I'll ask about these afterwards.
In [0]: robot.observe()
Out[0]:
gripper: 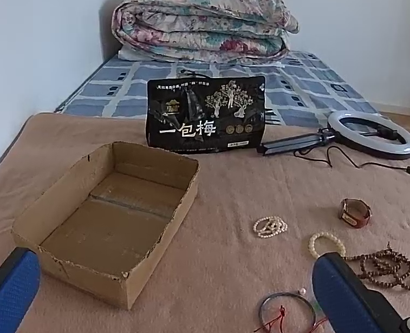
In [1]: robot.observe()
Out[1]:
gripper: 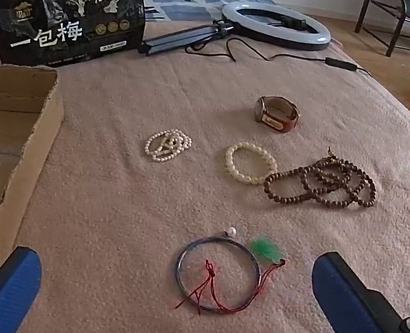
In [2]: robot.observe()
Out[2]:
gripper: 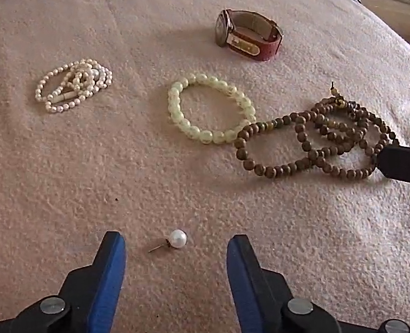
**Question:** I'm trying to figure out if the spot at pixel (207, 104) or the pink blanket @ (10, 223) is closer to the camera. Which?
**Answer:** the pink blanket @ (10, 223)

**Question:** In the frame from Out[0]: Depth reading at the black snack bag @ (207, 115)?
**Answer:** about 25.0 inches

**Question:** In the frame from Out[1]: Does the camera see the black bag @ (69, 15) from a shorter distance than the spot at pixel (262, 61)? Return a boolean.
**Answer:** true

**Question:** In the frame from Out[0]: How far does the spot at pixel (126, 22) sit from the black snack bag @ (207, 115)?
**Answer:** about 30.5 inches

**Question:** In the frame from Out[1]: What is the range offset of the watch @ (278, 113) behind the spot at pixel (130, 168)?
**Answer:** about 4.3 inches

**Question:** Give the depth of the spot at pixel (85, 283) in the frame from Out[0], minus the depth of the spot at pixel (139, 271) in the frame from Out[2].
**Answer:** 7.4 inches

